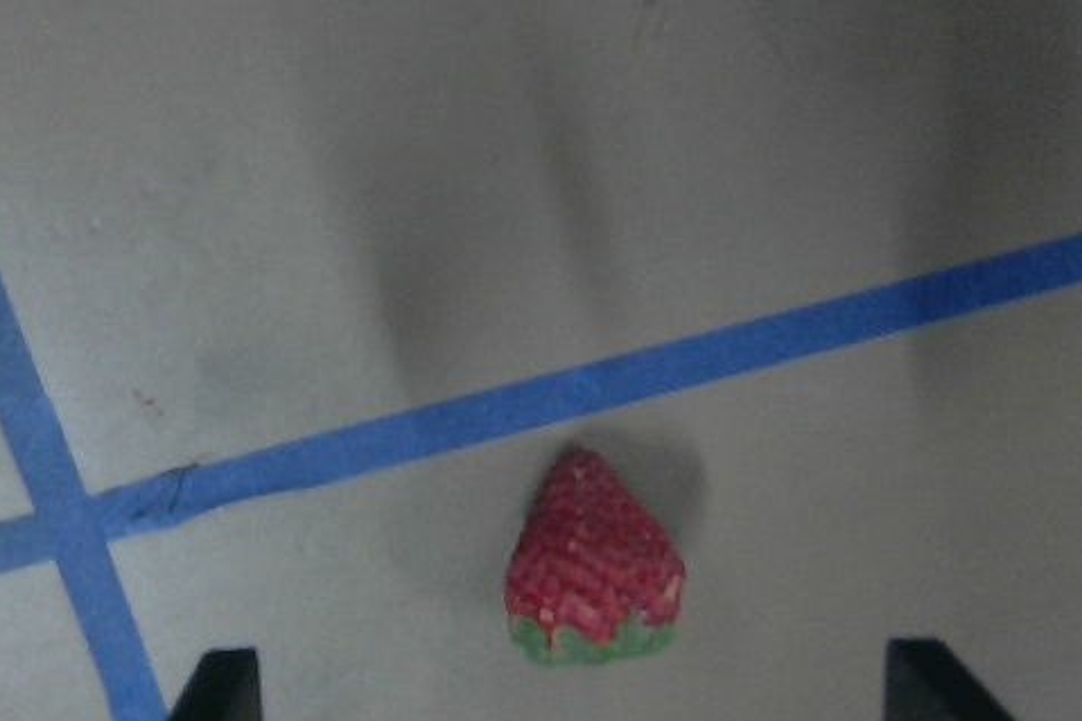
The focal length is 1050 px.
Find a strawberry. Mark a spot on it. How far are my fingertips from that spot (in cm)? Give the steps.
Where the fingertips would meet: pixel (566, 670), depth ~ 16.0 cm
Strawberry: pixel (597, 570), depth ~ 17.8 cm
Ahead = object depth - fingertip depth = 17.8 - 16.0 = 1.8 cm
Right of the fingertips ~ 0.7 cm
Down from the fingertips ~ -1.1 cm
Distance = sqrt(ahead**2 + right**2 + down**2) = sqrt(1.8**2 + 0.7**2 + (-1.1)**2) = 2.2 cm
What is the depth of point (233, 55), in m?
0.17
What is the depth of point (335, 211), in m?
0.18
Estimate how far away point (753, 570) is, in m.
0.21
